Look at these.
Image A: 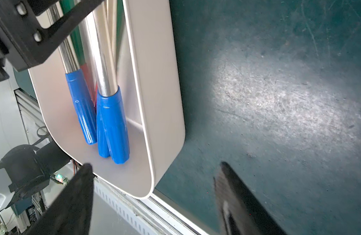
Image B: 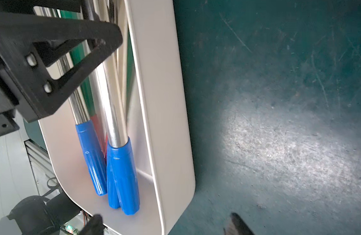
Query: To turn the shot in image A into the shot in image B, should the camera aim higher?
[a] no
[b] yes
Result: b
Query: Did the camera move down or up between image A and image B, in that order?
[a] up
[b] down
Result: a
